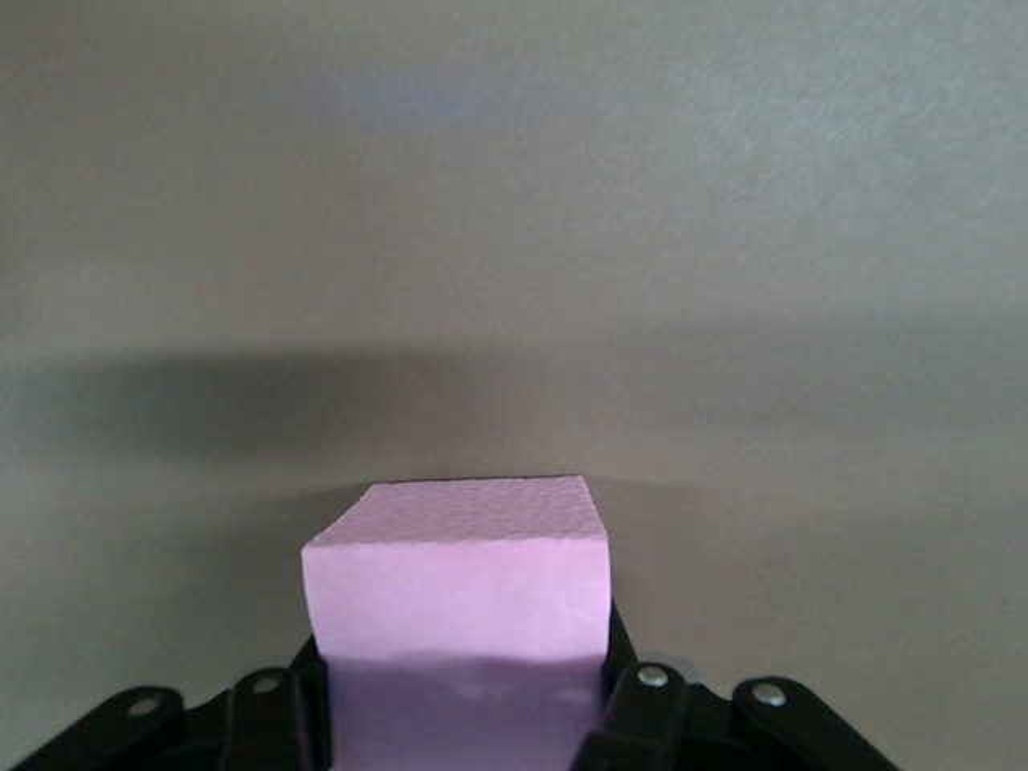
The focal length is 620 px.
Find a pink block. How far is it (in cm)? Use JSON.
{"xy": [458, 595], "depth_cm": 11.5}
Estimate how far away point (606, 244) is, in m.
0.17
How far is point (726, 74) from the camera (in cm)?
15.7
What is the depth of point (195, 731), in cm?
10.6
